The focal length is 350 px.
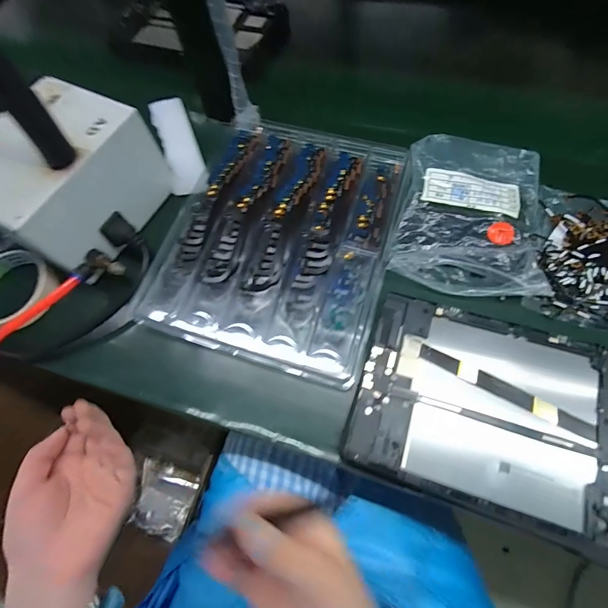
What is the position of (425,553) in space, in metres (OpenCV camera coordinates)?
(0.126, 0.257, 0.364)

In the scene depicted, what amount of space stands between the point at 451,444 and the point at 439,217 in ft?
0.72

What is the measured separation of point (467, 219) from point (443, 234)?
0.03 m

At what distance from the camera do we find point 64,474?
0.27 metres

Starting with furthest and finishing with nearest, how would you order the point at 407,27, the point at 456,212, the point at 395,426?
the point at 407,27, the point at 456,212, the point at 395,426

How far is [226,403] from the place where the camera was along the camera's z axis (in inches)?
13.03

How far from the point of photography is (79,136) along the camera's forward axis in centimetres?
32.0

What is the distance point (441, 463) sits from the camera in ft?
0.88

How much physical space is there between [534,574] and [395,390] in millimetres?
927

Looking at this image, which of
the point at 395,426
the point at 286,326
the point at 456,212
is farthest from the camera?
the point at 456,212

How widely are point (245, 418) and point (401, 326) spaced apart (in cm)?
16.7

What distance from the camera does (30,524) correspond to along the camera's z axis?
9.46 inches

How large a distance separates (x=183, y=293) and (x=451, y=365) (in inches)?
9.89

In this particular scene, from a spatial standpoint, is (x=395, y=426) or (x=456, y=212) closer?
(x=395, y=426)

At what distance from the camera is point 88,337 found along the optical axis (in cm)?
35.3

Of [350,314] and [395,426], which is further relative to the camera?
[350,314]

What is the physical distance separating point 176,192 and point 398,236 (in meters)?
0.26

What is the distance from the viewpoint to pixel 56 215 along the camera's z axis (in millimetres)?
318

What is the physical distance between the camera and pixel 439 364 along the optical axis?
296 millimetres

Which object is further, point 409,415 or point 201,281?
point 201,281

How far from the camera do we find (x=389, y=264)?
34.6 centimetres

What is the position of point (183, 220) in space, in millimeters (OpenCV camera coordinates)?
(-127, -88, 371)

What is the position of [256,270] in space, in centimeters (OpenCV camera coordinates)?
(-4.7, -3.3, 34.6)
